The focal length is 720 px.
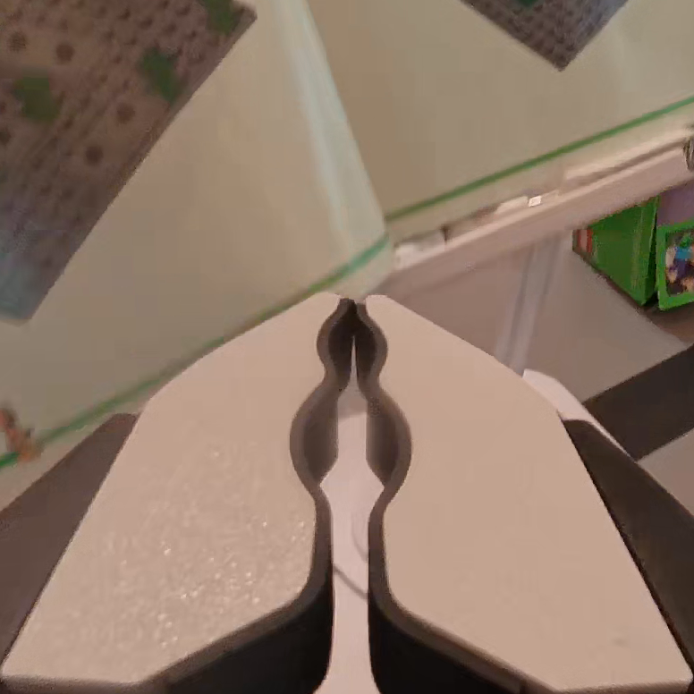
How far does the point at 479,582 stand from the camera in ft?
0.239

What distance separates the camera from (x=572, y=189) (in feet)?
0.736

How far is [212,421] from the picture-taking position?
94mm

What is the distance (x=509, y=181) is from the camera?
0.724 feet

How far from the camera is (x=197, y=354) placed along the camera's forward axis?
0.153 metres

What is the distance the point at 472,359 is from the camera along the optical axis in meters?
0.108

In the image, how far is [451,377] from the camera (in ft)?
0.337

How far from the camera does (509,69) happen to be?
217 millimetres

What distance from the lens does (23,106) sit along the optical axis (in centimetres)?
14.2
